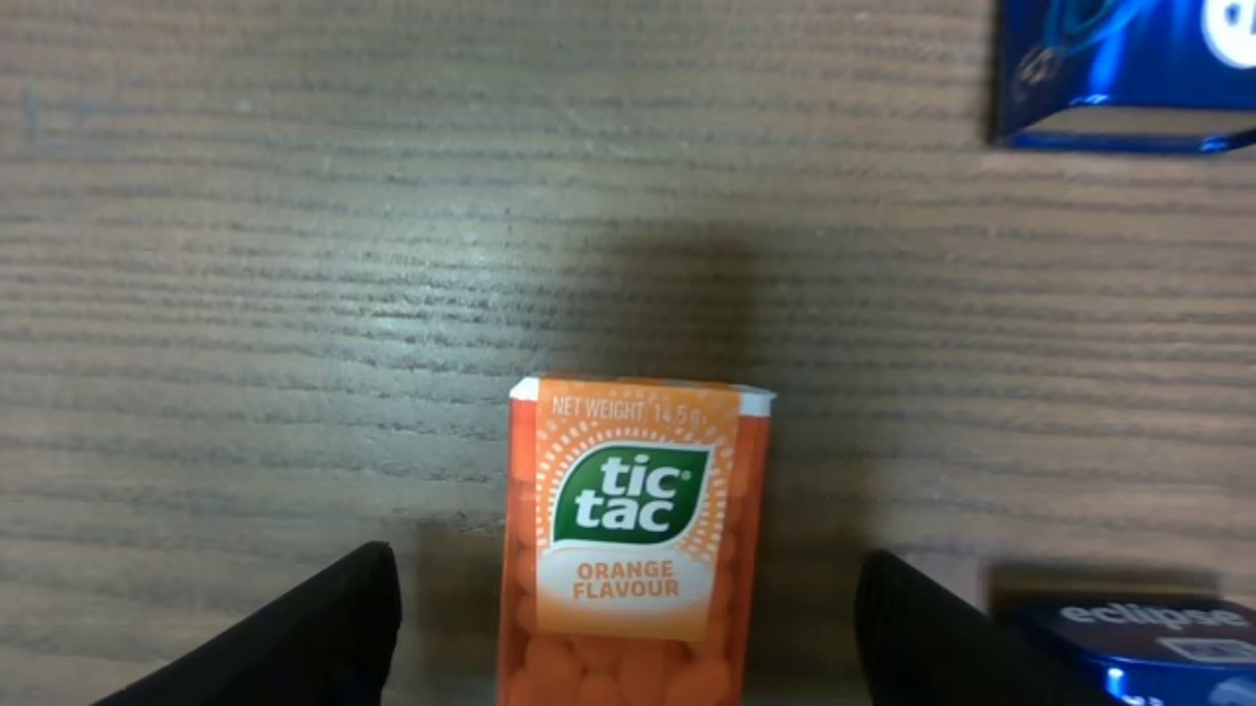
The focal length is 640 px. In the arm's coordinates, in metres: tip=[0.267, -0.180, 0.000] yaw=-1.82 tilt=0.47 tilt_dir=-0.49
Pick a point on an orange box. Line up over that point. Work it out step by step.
Orange box: at (638, 569)
Where the gripper would land: (615, 589)
Offset right in the image ≈ 0.002 m
Offset up in the image ≈ 0.010 m
Image right, in the arm's axes = (cos(yaw), sin(yaw)) = (cos(-1.82), sin(-1.82)) = (-0.247, -0.969)
Image up, in the arm's axes = (-sin(yaw), cos(yaw)) = (0.969, -0.247)
Move = offset right * image right + offset up * image up = 0.002 * (-0.247, -0.969) + 0.010 * (0.969, -0.247) = (0.009, -0.004) m
Target = tip + move = (0.267, -0.180) + (0.009, -0.004) = (0.276, -0.184) m
Length of the move = sqrt(0.009^2 + (-0.004)^2) = 0.010 m
Lined up to begin with (within 0.02 m)? 0.010 < 0.02, so yes
